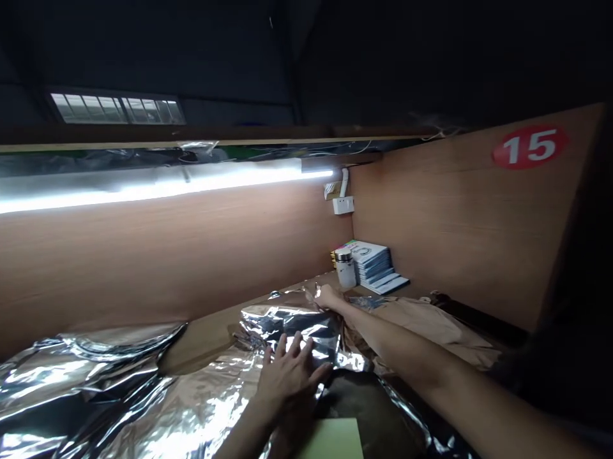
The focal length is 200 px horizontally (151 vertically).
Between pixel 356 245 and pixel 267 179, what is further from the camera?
pixel 356 245

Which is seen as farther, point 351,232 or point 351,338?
point 351,232

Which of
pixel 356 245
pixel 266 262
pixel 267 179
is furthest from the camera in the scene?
pixel 356 245

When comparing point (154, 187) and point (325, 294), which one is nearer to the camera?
point (154, 187)

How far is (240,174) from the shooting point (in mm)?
459

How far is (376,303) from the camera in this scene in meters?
0.68

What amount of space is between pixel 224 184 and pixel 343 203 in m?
0.50

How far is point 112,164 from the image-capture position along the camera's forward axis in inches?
14.87

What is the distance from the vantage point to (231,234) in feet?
2.15

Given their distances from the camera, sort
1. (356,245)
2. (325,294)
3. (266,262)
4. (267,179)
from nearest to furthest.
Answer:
(267,179) → (325,294) → (266,262) → (356,245)

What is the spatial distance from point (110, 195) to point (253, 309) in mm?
493

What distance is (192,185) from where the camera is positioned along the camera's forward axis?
16.63 inches

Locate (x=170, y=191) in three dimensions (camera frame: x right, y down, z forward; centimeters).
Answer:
(-28.1, -10.4, 41.1)

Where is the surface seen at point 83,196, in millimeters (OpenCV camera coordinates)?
(-413, -83, 365)

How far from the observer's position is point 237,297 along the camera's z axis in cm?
72.4

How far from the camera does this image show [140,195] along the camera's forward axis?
392 millimetres

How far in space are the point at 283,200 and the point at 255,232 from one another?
0.18 metres

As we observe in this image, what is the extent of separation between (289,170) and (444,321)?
666 millimetres

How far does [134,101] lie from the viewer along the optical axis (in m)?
2.02

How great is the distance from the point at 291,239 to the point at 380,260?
1.166 feet

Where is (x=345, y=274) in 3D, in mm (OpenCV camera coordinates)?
(143, 219, 743)

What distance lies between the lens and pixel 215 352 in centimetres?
53.8

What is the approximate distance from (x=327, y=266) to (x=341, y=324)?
385 mm
